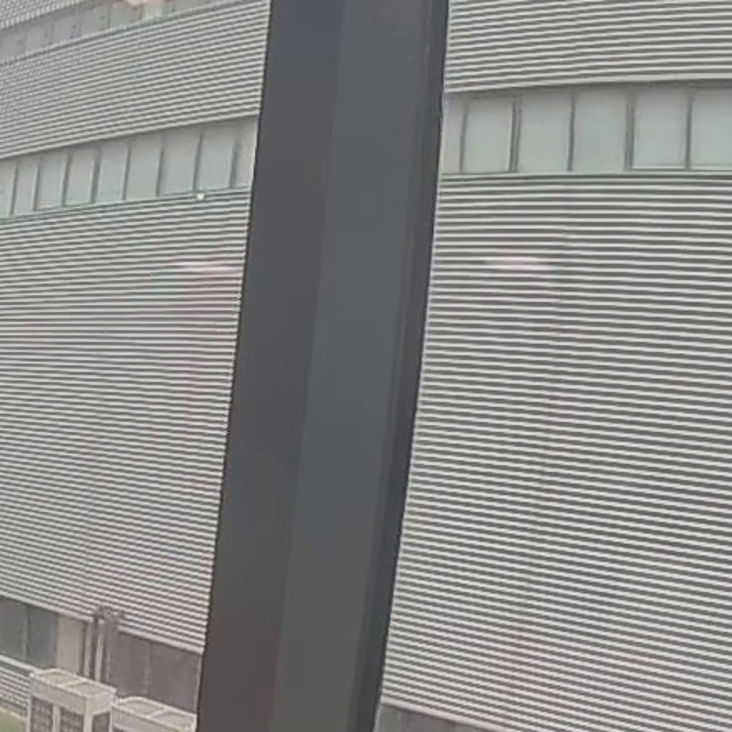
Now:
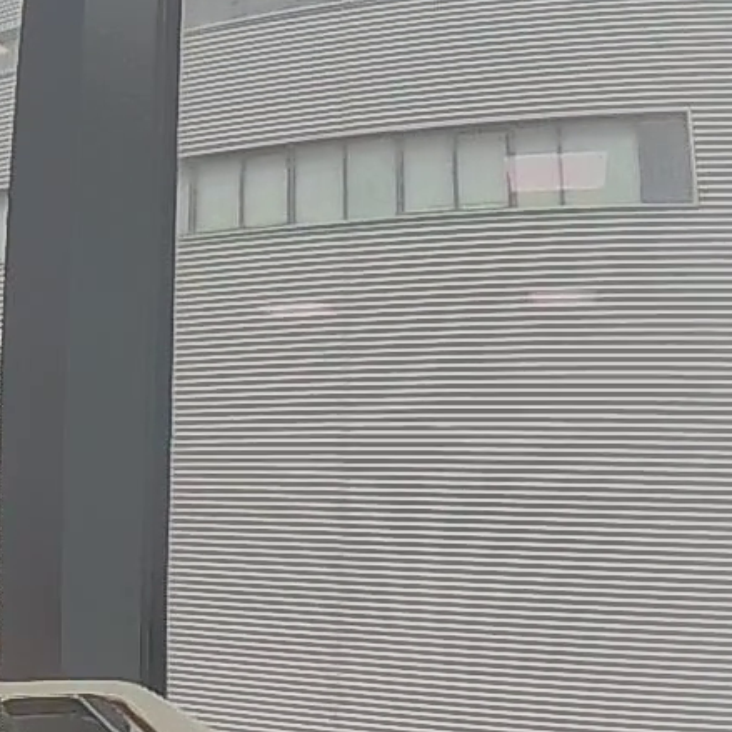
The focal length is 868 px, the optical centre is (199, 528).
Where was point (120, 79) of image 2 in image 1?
[389, 2]
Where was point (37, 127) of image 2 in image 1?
[293, 52]
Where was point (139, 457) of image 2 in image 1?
[384, 433]
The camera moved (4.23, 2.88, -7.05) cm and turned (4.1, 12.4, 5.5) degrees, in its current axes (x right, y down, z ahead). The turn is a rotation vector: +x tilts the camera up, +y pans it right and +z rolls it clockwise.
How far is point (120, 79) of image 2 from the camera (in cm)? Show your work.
In image 1: (389, 2)
Lens distortion: too large to triangulate
Estimated depth: about 69.2 cm
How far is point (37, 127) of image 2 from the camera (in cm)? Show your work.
In image 1: (293, 52)
Lens distortion: too large to triangulate
Estimated depth: about 67.4 cm
